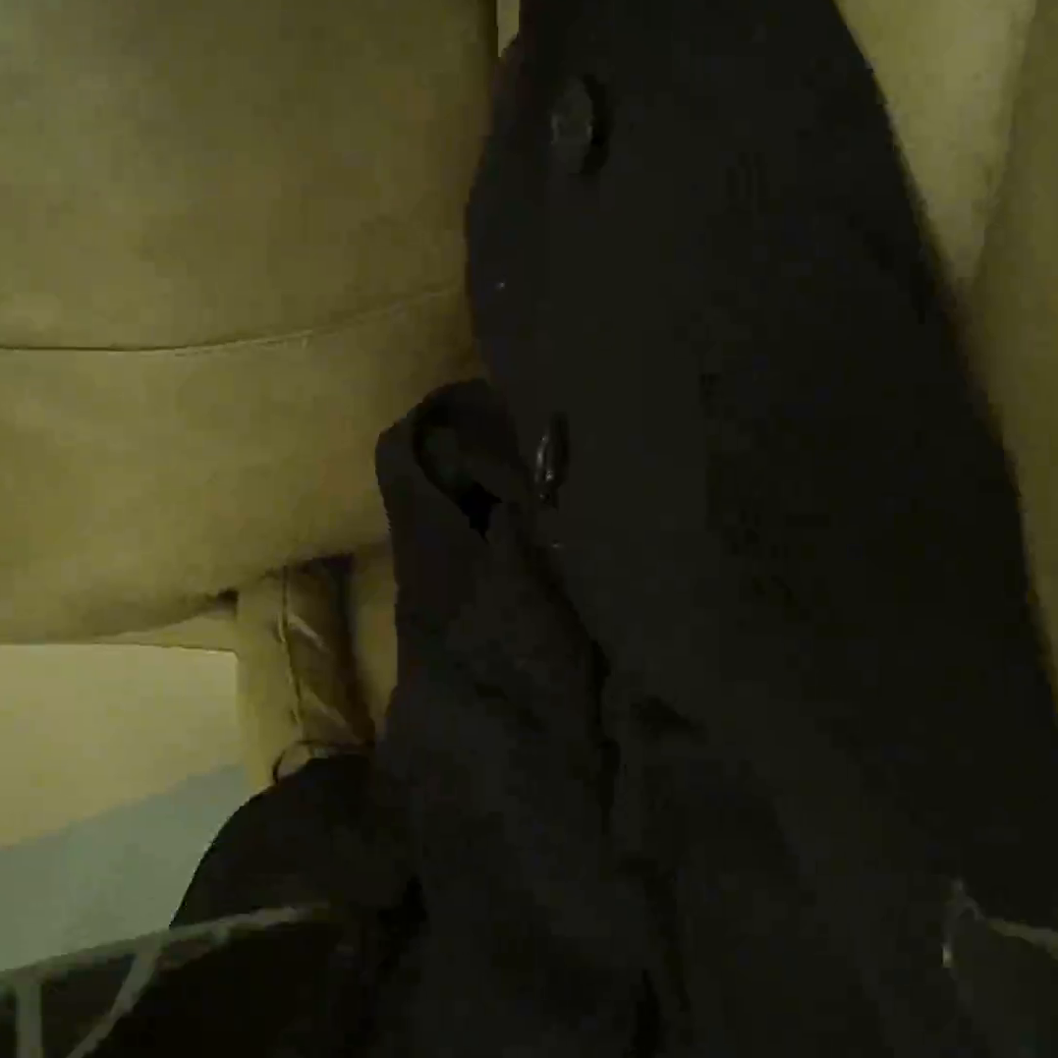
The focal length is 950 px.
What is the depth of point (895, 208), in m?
0.170
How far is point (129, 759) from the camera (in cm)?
142.0
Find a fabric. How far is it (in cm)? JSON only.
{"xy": [105, 19], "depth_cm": 30.7}
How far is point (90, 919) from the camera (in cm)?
133.6
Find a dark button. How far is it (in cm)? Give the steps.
Pixel: (577, 127)
Opposite edges: (577, 75), (577, 175)
Size in pixels = 175 - 75 = 100 px
Real size: about 2.4 cm
Distance = focal length * real size / size in pixels = 950 * 2.4 / 100 = 22.8 cm
